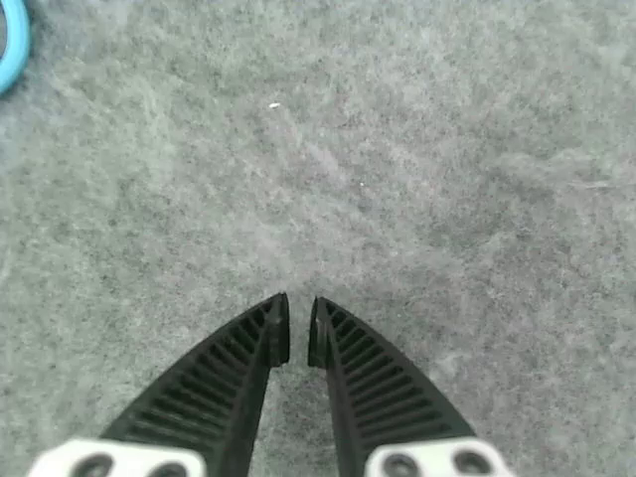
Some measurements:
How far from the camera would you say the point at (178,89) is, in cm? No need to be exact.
Around 14 cm.

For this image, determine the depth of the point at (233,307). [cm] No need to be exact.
Looks like 13 cm.

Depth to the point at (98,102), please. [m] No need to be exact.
About 0.13 m from the camera.

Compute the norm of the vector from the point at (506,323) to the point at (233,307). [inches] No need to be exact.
~3 in

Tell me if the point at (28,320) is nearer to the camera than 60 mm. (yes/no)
No.

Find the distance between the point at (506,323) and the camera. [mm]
Estimated at 146 mm.

